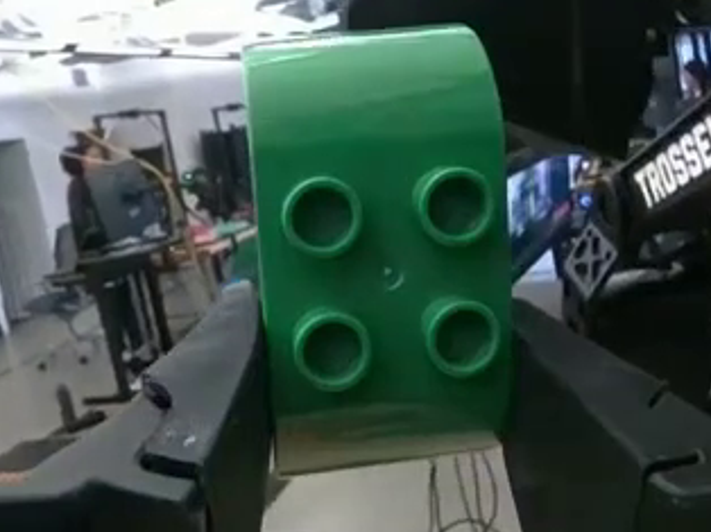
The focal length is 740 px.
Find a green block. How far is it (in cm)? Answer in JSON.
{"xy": [374, 123], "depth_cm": 9.0}
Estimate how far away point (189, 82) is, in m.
5.93
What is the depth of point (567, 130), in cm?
13.7
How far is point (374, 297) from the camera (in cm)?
8.9
